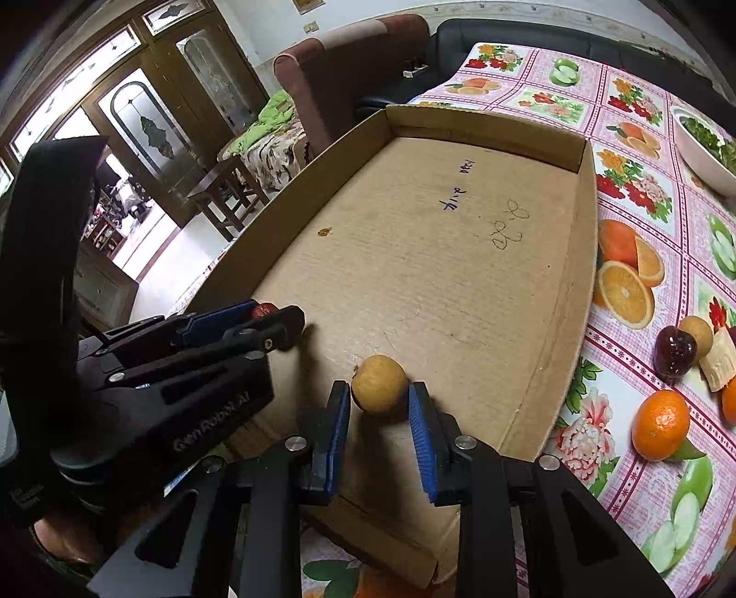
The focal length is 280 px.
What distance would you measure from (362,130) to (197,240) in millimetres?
2371

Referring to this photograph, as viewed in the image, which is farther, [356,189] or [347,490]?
[356,189]

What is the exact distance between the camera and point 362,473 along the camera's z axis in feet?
0.393

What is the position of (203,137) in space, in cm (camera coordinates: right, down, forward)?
(-173.5, -180.6, 203.2)

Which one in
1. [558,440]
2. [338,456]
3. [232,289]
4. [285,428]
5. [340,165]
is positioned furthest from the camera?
[340,165]

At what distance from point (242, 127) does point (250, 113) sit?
188 mm

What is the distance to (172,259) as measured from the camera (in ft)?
6.659

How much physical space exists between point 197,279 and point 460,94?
0.401 metres

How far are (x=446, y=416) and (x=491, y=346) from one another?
0.175 ft

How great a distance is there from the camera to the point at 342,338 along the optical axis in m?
0.158

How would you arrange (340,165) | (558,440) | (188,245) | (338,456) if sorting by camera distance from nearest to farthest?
(338,456), (558,440), (340,165), (188,245)

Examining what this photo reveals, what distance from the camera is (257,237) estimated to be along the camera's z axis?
192mm

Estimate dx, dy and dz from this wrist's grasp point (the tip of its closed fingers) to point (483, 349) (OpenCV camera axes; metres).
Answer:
(0.053, -0.020, 0.004)

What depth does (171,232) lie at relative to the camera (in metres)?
2.371

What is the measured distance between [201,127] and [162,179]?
2.115ft

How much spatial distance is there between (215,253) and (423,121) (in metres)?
1.977

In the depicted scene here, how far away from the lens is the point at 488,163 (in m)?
0.202

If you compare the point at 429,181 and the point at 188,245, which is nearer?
the point at 429,181

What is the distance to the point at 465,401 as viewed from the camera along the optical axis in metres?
0.124

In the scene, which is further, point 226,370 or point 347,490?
point 347,490

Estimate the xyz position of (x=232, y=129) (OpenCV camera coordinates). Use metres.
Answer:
(-1.510, -1.960, 2.214)

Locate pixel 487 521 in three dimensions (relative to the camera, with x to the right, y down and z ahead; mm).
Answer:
(25, 45, 47)

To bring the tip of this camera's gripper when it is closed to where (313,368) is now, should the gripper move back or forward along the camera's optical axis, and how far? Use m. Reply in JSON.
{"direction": "forward", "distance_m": 0.025}

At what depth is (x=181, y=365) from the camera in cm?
8.2

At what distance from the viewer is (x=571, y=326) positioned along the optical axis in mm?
103

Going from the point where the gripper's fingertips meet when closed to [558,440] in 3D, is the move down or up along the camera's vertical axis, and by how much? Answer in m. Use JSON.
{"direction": "down", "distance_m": 0.022}

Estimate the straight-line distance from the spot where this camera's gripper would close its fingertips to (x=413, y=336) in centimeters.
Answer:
3.6
